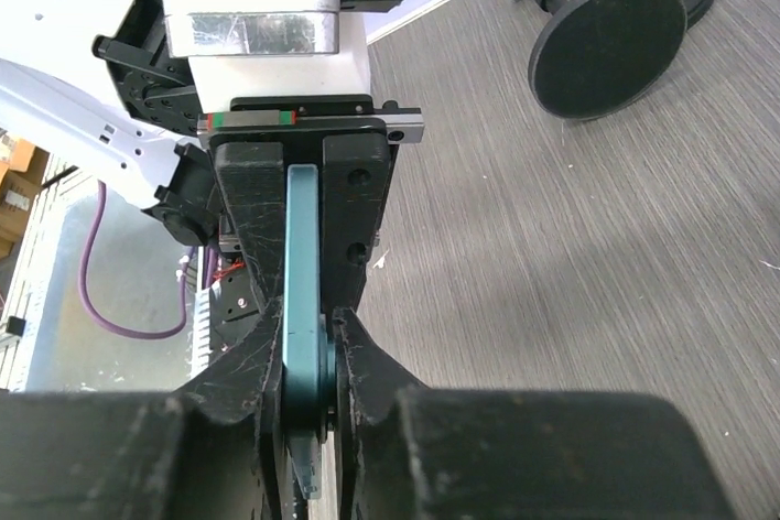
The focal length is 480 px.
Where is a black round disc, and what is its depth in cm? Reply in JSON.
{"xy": [610, 38], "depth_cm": 36.1}
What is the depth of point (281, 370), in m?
0.093
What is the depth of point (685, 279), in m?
0.334
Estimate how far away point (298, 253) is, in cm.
10.5
